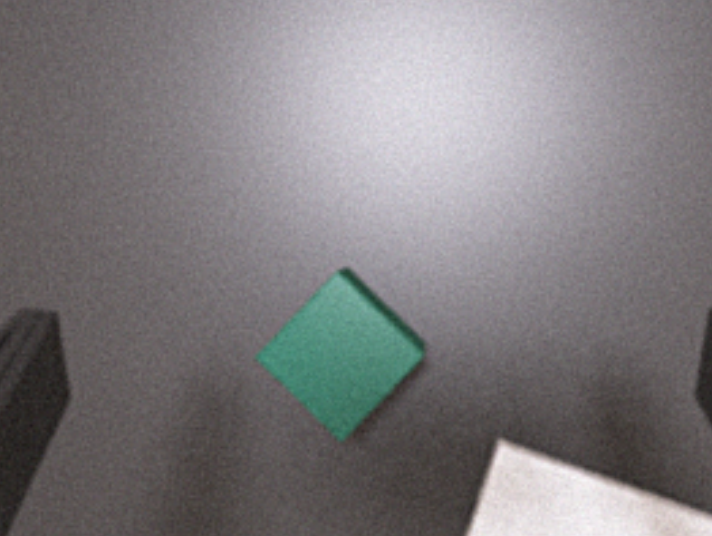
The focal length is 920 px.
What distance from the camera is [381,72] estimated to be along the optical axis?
0.891ft

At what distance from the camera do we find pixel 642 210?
266 mm

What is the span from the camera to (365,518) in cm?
27.6

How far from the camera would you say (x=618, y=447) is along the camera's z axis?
269mm

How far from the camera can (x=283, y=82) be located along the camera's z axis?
27.4cm

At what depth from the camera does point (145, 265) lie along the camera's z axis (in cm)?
27.9

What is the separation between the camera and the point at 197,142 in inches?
10.90

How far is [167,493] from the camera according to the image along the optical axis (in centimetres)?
28.1

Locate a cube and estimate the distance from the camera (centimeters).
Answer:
(343, 352), 24.3 centimeters
